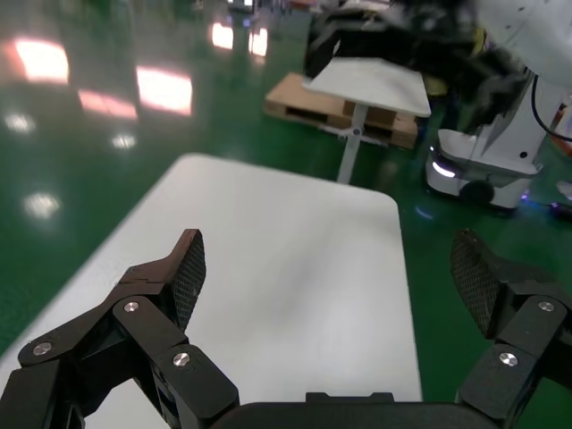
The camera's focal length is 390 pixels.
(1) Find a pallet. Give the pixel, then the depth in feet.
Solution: column 309, row 102, 8ft
